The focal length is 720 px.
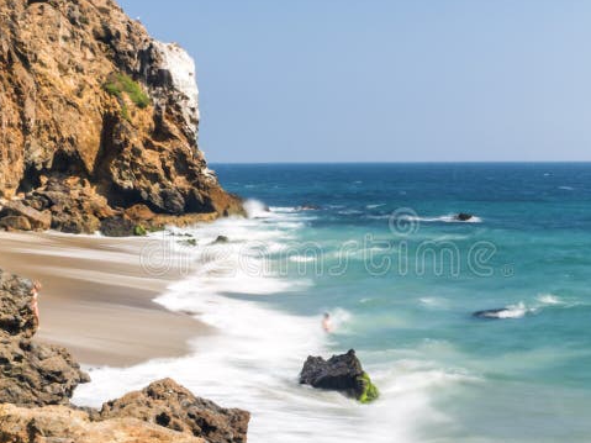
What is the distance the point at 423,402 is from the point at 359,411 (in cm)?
156

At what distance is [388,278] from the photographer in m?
30.5

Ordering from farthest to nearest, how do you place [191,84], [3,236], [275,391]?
1. [191,84]
2. [3,236]
3. [275,391]

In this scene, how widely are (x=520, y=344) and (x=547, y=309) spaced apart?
17.5 ft

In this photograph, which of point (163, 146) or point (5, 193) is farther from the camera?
point (163, 146)

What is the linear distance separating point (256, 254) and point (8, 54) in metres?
16.7

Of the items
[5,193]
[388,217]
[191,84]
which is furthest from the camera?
[388,217]

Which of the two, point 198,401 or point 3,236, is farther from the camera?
point 3,236

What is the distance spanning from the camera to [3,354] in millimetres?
7535

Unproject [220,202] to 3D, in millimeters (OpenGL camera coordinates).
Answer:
(-5389, 1312, -52249)

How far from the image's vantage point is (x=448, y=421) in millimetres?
13583

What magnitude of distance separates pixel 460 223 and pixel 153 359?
44971 millimetres

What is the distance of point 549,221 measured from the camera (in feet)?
188

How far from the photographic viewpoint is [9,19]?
41632 millimetres

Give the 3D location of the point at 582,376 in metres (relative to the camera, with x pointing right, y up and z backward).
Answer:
(6.83, -3.69, -16.73)

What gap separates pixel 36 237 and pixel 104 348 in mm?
17868

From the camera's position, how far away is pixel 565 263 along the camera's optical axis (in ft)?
115

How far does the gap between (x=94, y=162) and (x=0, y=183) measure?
730 centimetres

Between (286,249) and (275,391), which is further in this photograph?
(286,249)

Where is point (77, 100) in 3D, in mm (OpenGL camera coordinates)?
(-12540, 6940, -42296)

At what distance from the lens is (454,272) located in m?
32.6

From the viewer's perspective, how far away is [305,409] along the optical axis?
13.6m

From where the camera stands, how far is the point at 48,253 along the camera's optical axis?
1038 inches
